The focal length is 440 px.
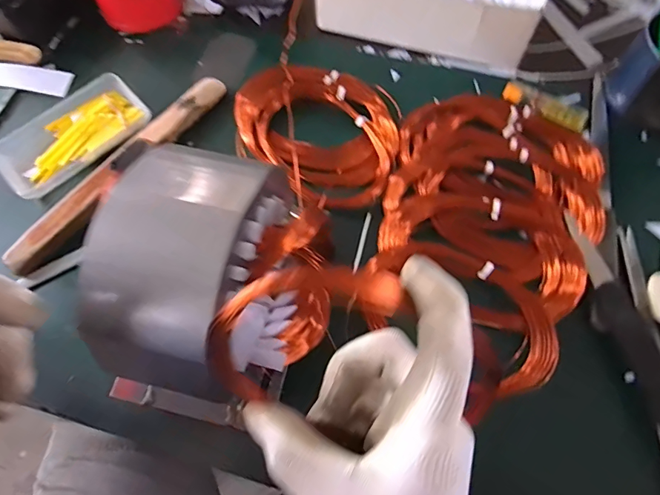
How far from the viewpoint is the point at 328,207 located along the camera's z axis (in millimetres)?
420

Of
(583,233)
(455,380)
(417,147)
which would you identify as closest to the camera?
(455,380)

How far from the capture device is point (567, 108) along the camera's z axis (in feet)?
1.558

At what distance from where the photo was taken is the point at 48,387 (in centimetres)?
38.3

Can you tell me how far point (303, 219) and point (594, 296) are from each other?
28.7 cm

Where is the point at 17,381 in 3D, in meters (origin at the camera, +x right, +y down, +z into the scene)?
(-0.145, 0.062, 0.204)

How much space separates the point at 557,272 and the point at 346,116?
0.266 metres

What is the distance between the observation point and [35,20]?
51.0 cm

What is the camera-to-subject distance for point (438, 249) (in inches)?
15.86

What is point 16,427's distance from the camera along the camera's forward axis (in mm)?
1093

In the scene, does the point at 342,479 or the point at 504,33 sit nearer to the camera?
the point at 342,479

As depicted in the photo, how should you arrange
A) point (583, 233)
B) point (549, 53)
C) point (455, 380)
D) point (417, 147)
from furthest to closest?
point (549, 53) > point (417, 147) > point (583, 233) > point (455, 380)

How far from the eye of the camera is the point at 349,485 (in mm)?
185

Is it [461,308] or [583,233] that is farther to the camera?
[583,233]

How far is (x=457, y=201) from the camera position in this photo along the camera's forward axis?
0.413 meters

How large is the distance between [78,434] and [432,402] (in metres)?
0.533

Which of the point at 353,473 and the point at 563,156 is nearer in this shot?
the point at 353,473

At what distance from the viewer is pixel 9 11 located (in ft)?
1.583

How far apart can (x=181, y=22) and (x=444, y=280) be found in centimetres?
52.4

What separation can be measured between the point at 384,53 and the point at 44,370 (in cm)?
48.1

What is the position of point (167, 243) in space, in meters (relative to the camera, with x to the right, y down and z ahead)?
(-0.086, -0.002, 0.234)

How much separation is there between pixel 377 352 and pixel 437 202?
0.241 meters

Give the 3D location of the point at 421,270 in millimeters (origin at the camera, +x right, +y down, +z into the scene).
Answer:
(38, 9, 182)
